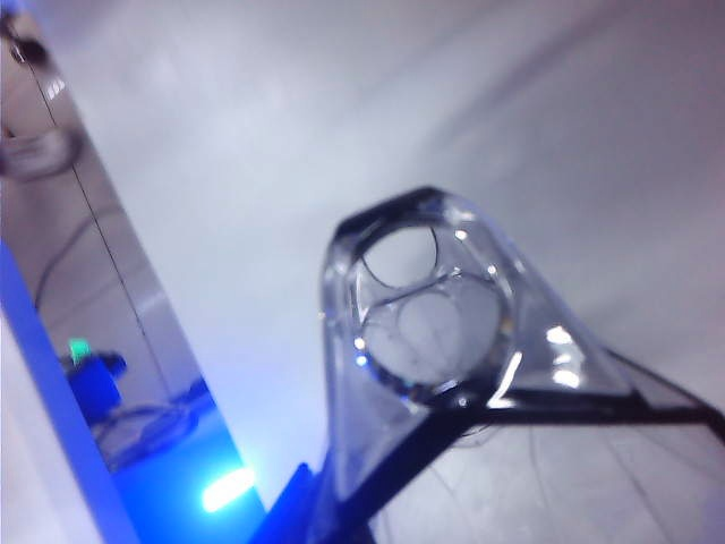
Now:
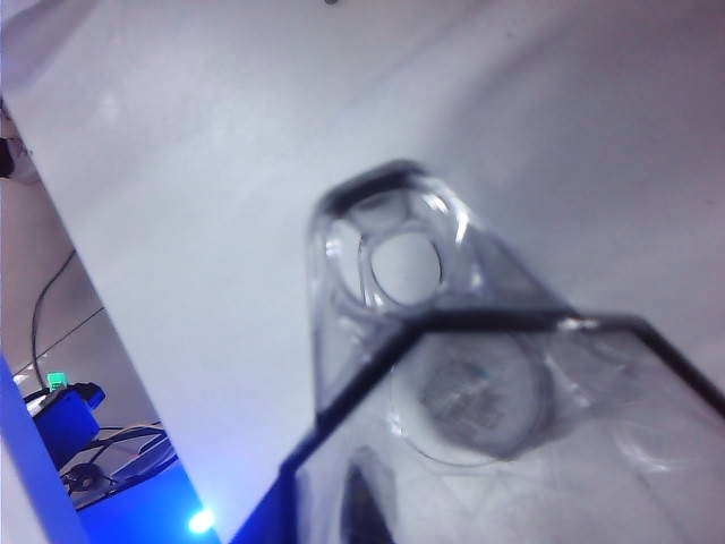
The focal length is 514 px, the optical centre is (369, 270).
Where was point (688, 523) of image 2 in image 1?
out of view
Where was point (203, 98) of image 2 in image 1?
[257, 58]
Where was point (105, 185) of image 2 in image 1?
[154, 142]
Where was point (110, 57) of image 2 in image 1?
[164, 16]
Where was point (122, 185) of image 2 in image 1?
[172, 143]
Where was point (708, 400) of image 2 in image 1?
out of view
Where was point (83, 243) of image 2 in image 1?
[129, 199]
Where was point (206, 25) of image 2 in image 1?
out of view
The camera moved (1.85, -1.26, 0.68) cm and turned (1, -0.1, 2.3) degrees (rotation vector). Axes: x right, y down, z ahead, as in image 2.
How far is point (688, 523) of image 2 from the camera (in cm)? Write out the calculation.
Match in image 1: out of view, so can't triangulate
Depth ≈ 15.9 cm
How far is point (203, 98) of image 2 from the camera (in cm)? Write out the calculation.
Match in image 1: (257, 58)
Lens distortion: small
Without the rotation = (257, 58) rotated by (-1, 0.1, -2.3) degrees = (251, 73)
Parallax in x = 251 − 203 = 48 px
Pixels from centre = 251 − 369 = -118 px
Depth = (focal length × move right − pixels from centre × move ahead) ÷ parallax = (514 × 1.85 − (-118) × 0.68) ÷ 48 = (950.9 − (-80.24)) ÷ 48 = 1031.14 ÷ 48 = 21.5 cm
